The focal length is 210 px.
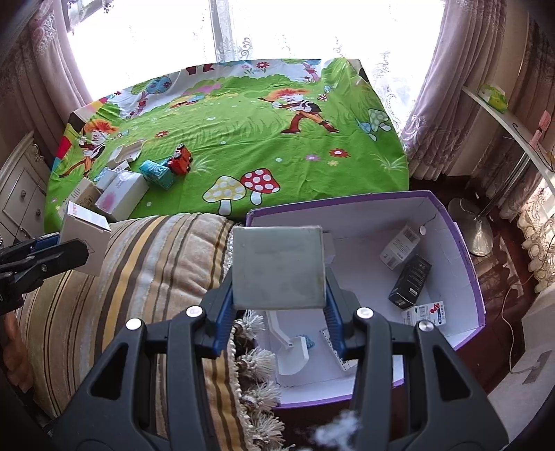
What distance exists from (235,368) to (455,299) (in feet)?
1.07

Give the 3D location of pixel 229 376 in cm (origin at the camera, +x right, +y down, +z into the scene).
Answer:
(-3.6, 11.3, 11.4)

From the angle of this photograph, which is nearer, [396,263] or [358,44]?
[396,263]

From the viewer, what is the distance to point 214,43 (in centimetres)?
59.3

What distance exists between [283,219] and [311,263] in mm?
204

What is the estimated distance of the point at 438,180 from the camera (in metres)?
1.11

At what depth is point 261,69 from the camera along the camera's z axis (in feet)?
1.99

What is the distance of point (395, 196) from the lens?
0.29 m

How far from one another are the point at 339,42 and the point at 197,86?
556mm

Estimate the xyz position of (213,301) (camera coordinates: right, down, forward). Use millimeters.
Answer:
(-30, 38, 85)

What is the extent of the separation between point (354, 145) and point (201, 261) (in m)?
0.33

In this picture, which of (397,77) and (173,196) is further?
(397,77)

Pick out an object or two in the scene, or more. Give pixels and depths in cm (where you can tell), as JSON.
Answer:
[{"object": "black carton", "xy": [409, 281], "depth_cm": 28.4}, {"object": "open purple storage box", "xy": [465, 243]}, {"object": "white barcode carton", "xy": [399, 246], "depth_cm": 31.9}, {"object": "plain grey-green box", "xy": [279, 267], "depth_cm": 9.6}]

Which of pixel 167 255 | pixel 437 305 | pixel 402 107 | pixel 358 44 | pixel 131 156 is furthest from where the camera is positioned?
pixel 402 107

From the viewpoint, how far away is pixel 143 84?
0.57m

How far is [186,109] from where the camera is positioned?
0.50 metres

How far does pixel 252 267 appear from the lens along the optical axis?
9.7cm

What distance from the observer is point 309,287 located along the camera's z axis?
9.2 centimetres
